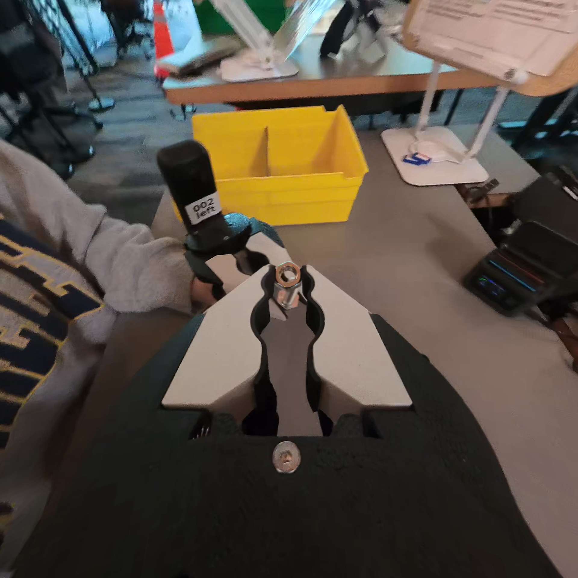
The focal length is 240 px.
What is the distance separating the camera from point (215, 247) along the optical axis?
0.247 m

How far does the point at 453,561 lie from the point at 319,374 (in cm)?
4.2

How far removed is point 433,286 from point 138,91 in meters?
3.562

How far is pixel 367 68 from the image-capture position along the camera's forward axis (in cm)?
54.6

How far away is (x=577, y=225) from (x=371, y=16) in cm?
59.7

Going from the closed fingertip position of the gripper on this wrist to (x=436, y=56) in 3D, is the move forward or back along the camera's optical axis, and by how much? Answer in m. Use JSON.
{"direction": "forward", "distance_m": 0.265}

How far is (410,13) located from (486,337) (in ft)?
1.957

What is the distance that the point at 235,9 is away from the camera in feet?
1.550

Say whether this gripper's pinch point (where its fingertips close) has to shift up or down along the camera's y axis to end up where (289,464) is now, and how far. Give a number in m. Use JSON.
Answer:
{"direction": "down", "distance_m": 0.051}

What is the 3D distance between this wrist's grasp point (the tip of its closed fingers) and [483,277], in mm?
304

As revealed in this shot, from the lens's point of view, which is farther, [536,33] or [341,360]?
[536,33]

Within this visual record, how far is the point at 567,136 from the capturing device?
176.4 cm

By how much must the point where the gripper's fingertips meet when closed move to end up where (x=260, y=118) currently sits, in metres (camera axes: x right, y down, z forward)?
(-0.053, -0.306, 0.302)

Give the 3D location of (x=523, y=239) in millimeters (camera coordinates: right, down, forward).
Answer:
(299, -63, 309)

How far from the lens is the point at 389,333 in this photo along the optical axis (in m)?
0.086

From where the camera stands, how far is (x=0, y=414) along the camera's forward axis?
218 millimetres

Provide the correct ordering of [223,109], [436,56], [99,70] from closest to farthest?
[436,56]
[223,109]
[99,70]

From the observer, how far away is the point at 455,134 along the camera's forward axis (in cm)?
58.0

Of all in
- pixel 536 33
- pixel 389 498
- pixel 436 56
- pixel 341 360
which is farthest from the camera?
pixel 436 56

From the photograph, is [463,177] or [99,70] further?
[99,70]

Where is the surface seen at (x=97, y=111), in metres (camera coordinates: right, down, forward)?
(-1.846, -1.715, 2.340)

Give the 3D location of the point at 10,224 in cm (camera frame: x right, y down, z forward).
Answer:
(-29.6, -6.9, 25.8)

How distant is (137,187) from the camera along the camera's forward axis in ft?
5.422

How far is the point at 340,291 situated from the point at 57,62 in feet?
10.241

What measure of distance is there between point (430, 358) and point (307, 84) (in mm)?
587

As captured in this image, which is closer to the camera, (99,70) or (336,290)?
(336,290)

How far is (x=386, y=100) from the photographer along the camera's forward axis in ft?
1.915
